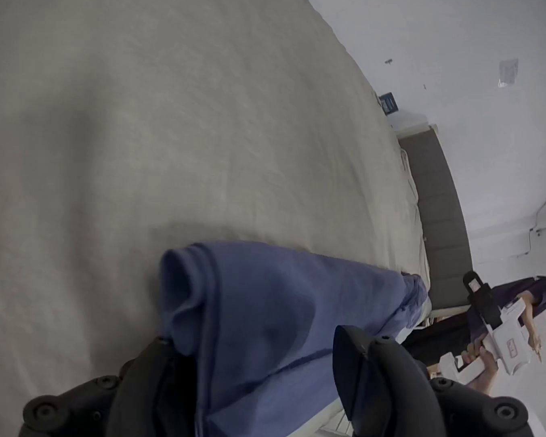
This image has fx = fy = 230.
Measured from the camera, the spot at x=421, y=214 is 113.1 cm away.
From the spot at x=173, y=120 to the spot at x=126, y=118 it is 3.3 cm.
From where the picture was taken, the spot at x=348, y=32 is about 80.0 cm away.
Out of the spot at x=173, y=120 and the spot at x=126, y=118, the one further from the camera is the spot at x=173, y=120.
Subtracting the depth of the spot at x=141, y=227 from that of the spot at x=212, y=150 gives 4.9 cm.
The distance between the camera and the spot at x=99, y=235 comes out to 7.8 cm.
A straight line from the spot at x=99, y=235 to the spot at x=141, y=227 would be 2.0 cm long.
